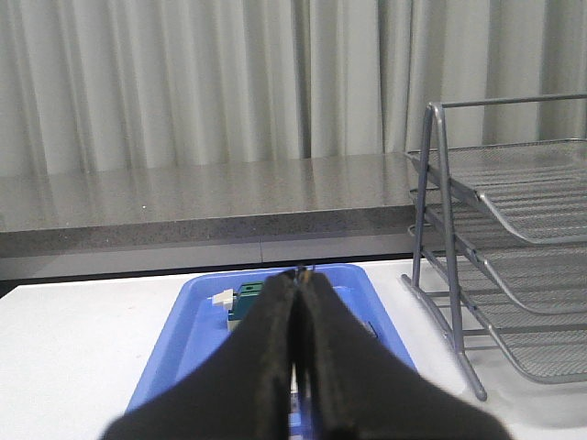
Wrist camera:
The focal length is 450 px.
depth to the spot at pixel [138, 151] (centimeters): 131.8
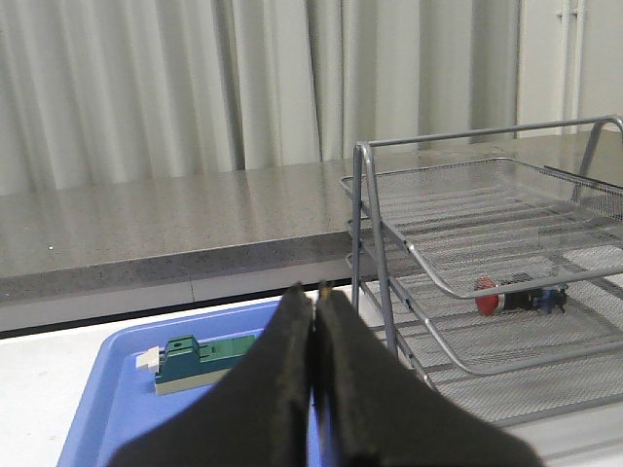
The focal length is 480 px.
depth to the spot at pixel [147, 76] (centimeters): 118.2
